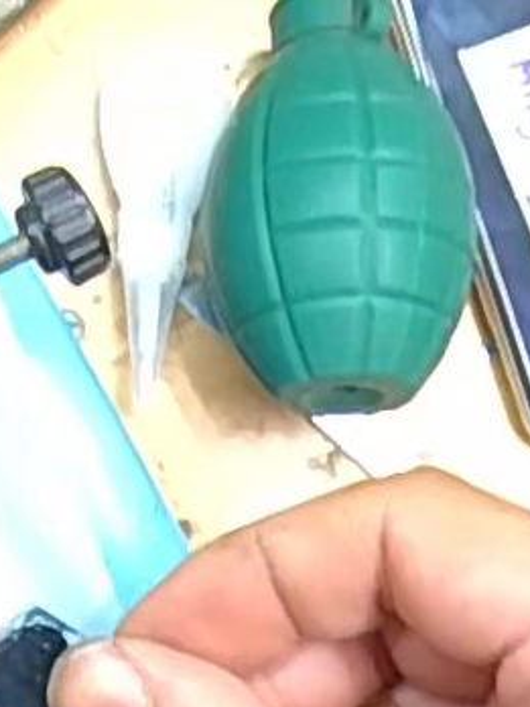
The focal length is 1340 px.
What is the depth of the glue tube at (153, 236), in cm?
32.2
